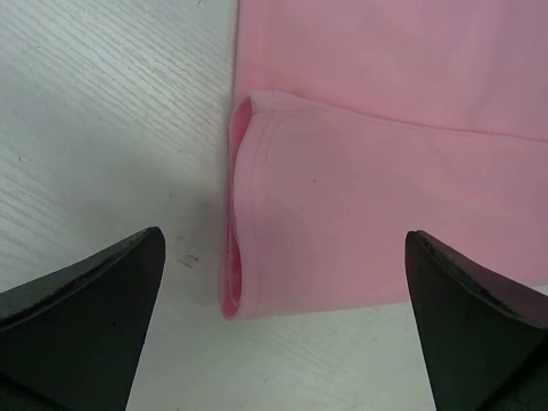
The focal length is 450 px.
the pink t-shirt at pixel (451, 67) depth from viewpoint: 255 millimetres
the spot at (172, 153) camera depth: 208 millimetres
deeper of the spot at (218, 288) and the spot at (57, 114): the spot at (218, 288)
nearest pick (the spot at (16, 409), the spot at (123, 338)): the spot at (16, 409)
